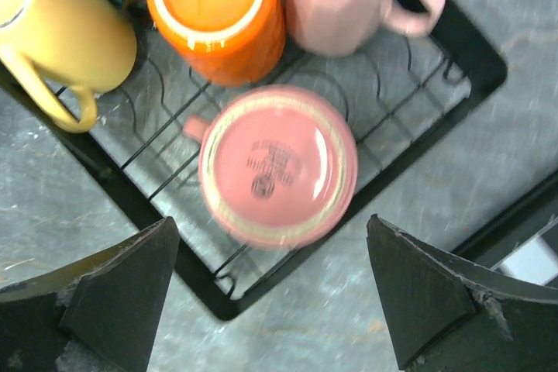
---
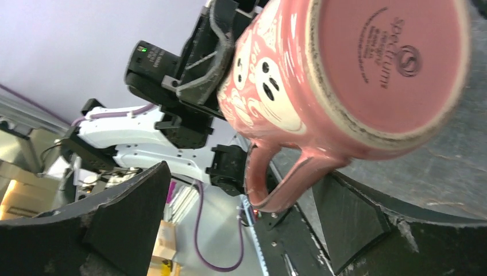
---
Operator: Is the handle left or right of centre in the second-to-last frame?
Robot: left
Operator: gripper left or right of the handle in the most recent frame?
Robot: left
